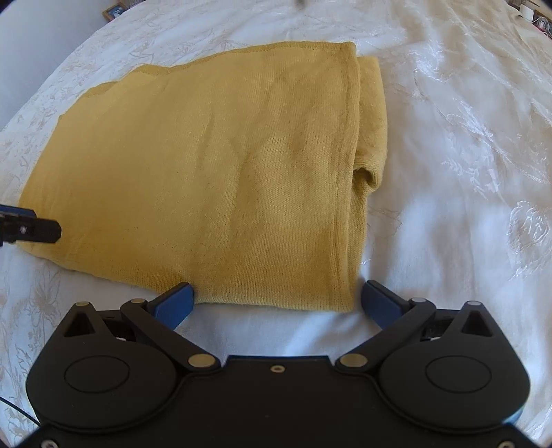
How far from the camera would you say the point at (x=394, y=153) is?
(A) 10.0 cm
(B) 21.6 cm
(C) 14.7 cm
(C) 14.7 cm
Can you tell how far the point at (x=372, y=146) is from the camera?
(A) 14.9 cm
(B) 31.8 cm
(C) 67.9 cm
(A) 14.9 cm
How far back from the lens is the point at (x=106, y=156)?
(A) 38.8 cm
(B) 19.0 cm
(B) 19.0 cm
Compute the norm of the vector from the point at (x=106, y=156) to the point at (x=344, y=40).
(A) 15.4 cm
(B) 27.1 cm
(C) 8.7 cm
(B) 27.1 cm
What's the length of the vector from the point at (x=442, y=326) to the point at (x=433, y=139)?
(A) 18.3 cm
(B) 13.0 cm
(B) 13.0 cm
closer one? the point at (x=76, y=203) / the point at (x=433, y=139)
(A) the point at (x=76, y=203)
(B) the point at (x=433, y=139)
(B) the point at (x=433, y=139)
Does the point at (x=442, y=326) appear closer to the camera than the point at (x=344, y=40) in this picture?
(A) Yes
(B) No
(A) Yes
